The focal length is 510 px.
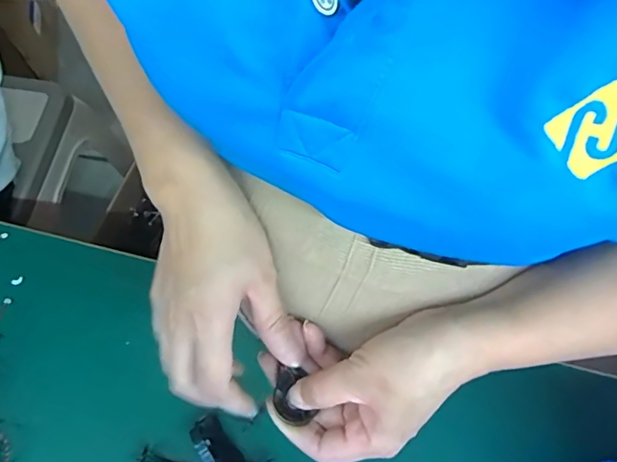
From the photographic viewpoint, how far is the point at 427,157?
168 millimetres

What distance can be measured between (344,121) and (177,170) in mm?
141

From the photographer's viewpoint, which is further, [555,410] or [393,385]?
[555,410]

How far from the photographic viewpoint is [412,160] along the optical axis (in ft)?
0.56

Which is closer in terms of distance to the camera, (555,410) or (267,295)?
(267,295)

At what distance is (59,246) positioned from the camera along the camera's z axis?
545 mm

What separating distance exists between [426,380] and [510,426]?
0.910ft

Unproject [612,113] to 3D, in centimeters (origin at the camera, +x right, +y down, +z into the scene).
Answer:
(8.6, -3.3, 14.4)

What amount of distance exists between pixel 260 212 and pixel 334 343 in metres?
0.10

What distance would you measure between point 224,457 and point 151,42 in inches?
14.46

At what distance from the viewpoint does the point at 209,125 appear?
0.20 meters

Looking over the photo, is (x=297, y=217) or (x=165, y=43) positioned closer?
(x=165, y=43)

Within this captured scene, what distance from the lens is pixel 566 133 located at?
0.15 metres

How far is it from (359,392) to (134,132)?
0.632 ft

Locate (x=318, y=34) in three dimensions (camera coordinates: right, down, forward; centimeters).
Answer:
(0.3, -6.0, 15.6)

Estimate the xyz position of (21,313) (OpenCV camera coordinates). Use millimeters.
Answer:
(-288, 83, 506)

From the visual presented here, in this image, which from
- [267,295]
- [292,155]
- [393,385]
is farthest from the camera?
[267,295]

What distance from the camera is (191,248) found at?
28.0 cm

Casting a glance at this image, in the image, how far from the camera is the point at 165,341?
292mm

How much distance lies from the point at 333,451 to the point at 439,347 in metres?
0.09

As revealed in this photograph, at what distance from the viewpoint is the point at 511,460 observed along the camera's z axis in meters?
0.46

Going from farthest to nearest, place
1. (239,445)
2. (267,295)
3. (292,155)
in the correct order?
1. (239,445)
2. (267,295)
3. (292,155)

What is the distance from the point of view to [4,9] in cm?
123.2
